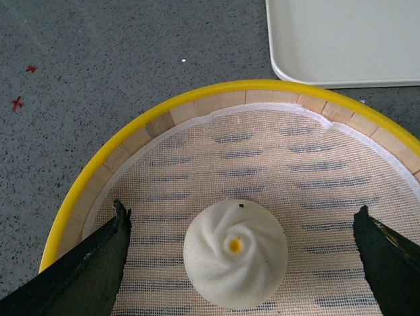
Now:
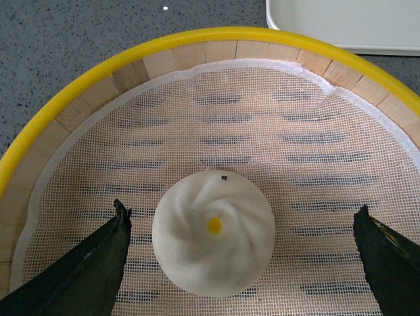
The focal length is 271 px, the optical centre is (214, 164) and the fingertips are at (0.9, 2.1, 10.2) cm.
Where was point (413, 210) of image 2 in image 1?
[413, 227]
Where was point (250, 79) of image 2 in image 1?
[259, 119]
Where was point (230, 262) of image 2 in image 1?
[250, 277]
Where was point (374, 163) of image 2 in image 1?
[374, 186]
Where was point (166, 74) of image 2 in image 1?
[188, 120]
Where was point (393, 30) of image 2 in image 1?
[387, 64]
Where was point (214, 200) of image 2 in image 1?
[233, 224]
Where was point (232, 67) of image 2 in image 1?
[243, 110]
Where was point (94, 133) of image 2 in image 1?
[131, 172]
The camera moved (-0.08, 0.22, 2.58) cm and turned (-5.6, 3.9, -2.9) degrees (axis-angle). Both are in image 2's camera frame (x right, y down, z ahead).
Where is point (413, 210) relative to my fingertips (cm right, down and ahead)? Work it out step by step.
Match in image 1: (413, 227)
Lens distortion: small
Without the rotation = (413, 227) rotated by (5.6, -3.9, 2.9) degrees = (380, 206)
Parallax in x = 380 - 413 = -33 px
Pixels from centre = 380 - 214 = 166 px
Depth = (focal length * move right - pixels from centre * move ahead) / parallax = (271 * (-0.08) - 166 * 2.58) / (-33) = (-21.68 - 428.28) / (-33) = -449.96 / (-33) = 13.6 cm
Right of the camera = (x - centre x) * depth / focal length = (413 - 214) * 13.6 / 271 = 10.0 cm
Down from the camera = (y - centre y) * depth / focal length = (210 - 164) * 13.6 / 271 = 2.3 cm
Offset = (right, down, depth) - fingertips = (10.0, 2.3, 13.6) - (0.9, 2.1, 10.2) = (9.1, 0.2, 3.4) cm
Is that point where the fingertips would close? no
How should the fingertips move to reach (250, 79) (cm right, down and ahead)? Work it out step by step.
Match in image 1: (259, 119)
Lens distortion: small
Without the rotation = (259, 119) rotated by (5.6, -3.9, 2.9) degrees = (244, 94)
Parallax in y = 94 - 79 = 15 px
Pixels from centre = 94 - 164 = -70 px
Depth = (focal length * move down - pixels from centre * move ahead) / parallax = (271 * 0.22 - (-70) * 2.58) / 15 = (59.62 - (-180.6)) / 15 = 240.22 / 15 = 16.0 cm
Right of the camera = (x - centre x) * depth / focal length = (250 - 214) * 16.0 / 271 = 2.1 cm
Down from the camera = (y - centre y) * depth / focal length = (79 - 164) * 16.0 / 271 = -5.0 cm
Offset = (right, down, depth) - fingertips = (2.1, -5.0, 16.0) - (0.9, 2.1, 10.2) = (1.2, -7.1, 5.8) cm
Is that point where the fingertips would close? no
